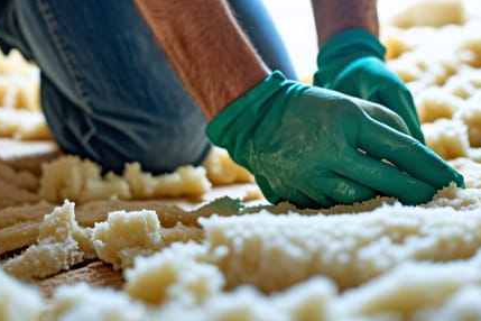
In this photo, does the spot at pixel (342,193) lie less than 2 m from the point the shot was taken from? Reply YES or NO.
YES

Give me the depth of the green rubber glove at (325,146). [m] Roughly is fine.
1.05 m

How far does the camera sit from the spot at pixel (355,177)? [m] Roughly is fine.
1.04 m

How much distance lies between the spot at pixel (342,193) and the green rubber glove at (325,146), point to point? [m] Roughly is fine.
0.04 m

